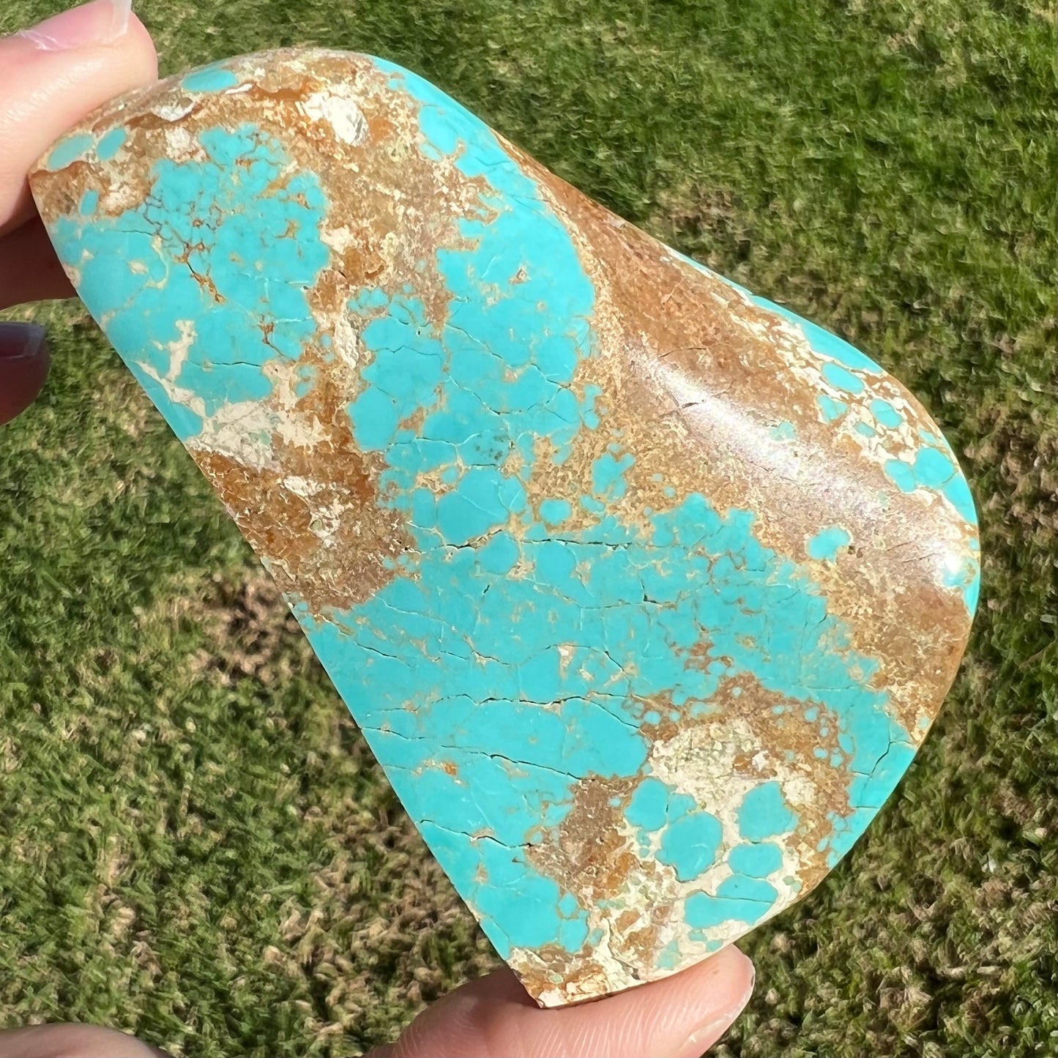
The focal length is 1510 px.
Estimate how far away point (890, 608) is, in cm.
14.2
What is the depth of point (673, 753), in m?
0.14
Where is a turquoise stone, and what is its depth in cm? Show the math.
Position in the image: (535, 501)
Edges: (158, 87), (846, 850)
Size in the image = sqrt((846 - 158)^2 + (850 - 87)^2) = 1027 px
Actual size ≈ 9.6 cm
Distance from the camera = focal length * actual size / size in the image = 1510 * 9.6 / 1027 = 14.1 cm
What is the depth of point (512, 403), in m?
0.14
